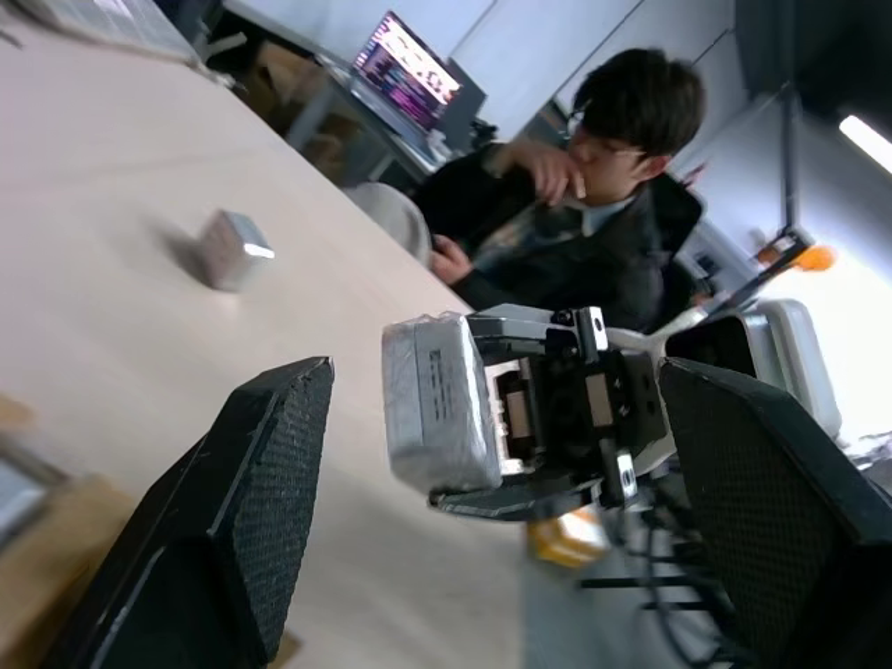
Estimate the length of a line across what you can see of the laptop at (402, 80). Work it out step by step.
Actual size ≈ 29.0 cm
Edge pixels: (365, 46), (441, 116)
Apparent size = √((441 − 365)² + (116 − 46)²) = 103 px
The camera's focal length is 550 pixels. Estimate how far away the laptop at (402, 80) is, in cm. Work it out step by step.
Depth = focal length × actual size / apparent size = 550 × 29.0 / 103 = 154.9 cm
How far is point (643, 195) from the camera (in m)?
1.029
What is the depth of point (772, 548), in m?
0.068
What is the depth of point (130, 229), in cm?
34.2
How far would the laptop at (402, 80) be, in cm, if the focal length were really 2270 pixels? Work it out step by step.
Depth = focal length × actual size / apparent size = 2270 × 29.0 / 103 = 639.1 cm
